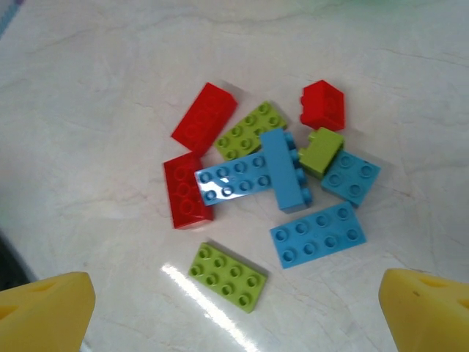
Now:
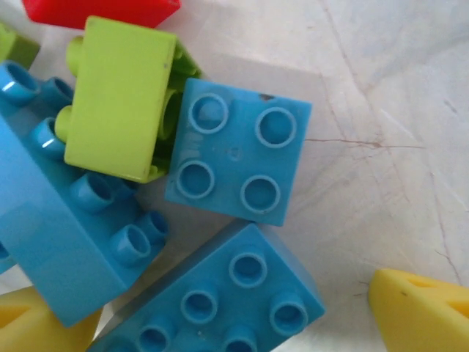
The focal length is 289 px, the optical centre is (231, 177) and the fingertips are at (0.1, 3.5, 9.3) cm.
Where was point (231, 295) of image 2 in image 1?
[334, 220]
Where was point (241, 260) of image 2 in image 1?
[341, 209]
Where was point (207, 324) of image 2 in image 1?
[321, 228]
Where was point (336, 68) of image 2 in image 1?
[397, 162]
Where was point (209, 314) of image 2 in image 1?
[324, 224]
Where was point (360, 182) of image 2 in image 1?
[397, 208]
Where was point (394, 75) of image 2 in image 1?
[421, 171]
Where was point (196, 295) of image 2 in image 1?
[321, 216]
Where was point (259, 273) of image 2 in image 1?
[346, 215]
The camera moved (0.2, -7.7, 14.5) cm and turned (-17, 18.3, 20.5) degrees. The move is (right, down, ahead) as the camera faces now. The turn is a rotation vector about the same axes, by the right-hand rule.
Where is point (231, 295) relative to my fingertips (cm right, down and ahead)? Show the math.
Match in image 1: (334, 220)
Lens distortion: small
Without the rotation = (334, 220) rotated by (17, -18.3, -20.5) degrees = (233, 114)
Parallax in y = 114 - 295 = -181 px
Pixels from centre = 114 - 177 = -63 px
Depth = (focal length · move down - pixels from centre · move ahead) / parallax = (289 · (-7.7) - (-63) · 14.5) / (-181) = (-2225.3 - (-913.5)) / (-181) = -1311.8 / (-181) = 7.2 cm
Right of the camera = (x - centre x) · depth / focal length = (231 - 231) · 7.2 / 289 = 0.0 cm
Down from the camera = (y - centre y) · depth / focal length = (295 - 177) · 7.2 / 289 = 2.9 cm
From the fingertips = (right, down, depth) - fingertips = (0.0, 2.9, 7.2) - (0.1, 3.5, 9.3) = (-0.1, -0.6, -2.1) cm
Would closing now pinch that exact spot? maybe
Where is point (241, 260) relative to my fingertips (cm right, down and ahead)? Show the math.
Match in image 1: (341, 209)
Lens distortion: small
Without the rotation = (341, 209) rotated by (17, -18.3, -20.5) degrees = (235, 101)
Parallax in y = 101 - 260 = -159 px
Pixels from centre = 101 - 177 = -76 px
Depth = (focal length · move down - pixels from centre · move ahead) / parallax = (289 · (-7.7) - (-76) · 14.5) / (-159) = (-2225.3 - (-1102)) / (-159) = -1123.3 / (-159) = 7.1 cm
Right of the camera = (x - centre x) · depth / focal length = (241 - 231) · 7.1 / 289 = 0.2 cm
Down from the camera = (y - centre y) · depth / focal length = (260 - 177) · 7.1 / 289 = 2.0 cm
From the fingertips = (right, down, depth) - fingertips = (0.2, 2.0, 7.1) - (0.1, 3.5, 9.3) = (0.1, -1.5, -2.2) cm
Would closing now pinch that exact spot? no
